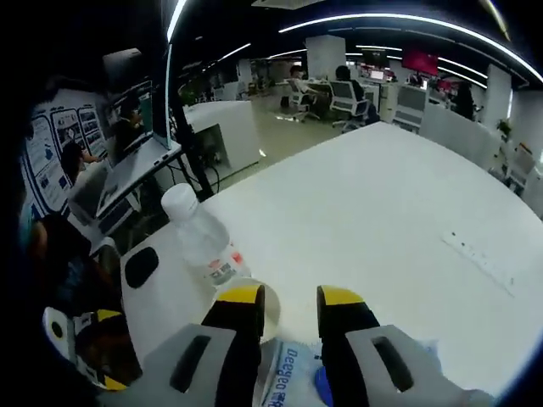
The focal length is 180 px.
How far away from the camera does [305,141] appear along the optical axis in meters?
2.600

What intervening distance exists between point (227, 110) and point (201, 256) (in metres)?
1.772

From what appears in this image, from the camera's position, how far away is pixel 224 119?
5.062ft

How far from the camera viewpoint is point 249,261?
0.280m

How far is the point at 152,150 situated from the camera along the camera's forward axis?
1.242ft

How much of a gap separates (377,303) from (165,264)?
14.62 inches

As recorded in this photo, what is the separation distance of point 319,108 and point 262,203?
357.7cm

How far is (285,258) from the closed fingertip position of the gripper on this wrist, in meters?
0.157

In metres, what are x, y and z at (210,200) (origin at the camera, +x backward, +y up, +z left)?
(-0.416, 0.017, 0.192)

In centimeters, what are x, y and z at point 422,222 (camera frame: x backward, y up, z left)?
(-29.9, -3.1, -27.8)

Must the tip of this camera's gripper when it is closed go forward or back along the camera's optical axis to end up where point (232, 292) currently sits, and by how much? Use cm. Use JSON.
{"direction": "back", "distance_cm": 3.4}

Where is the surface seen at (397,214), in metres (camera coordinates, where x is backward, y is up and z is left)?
(-0.324, -0.015, -0.225)

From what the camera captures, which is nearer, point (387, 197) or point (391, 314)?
point (391, 314)

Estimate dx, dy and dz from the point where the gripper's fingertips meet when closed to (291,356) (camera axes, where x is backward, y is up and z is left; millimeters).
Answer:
(-20, -109, 8)

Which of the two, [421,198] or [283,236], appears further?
[421,198]

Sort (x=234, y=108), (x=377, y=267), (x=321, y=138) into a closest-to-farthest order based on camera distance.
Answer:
(x=377, y=267) → (x=234, y=108) → (x=321, y=138)

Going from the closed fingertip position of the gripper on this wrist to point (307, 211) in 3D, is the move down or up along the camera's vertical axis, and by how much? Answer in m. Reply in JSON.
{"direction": "up", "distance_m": 0.047}

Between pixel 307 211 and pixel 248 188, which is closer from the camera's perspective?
pixel 307 211

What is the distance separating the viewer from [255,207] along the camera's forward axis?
38.2cm

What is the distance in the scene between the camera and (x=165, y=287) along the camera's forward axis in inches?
9.53

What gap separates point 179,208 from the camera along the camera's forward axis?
0.416 feet

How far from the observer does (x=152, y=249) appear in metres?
0.280

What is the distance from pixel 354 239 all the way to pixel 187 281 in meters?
0.298

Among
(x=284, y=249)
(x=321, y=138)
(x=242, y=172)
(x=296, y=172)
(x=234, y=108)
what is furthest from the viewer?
(x=321, y=138)

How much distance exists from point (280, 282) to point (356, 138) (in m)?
0.623

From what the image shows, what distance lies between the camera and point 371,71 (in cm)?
264.6

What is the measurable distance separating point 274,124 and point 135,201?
2.912 meters
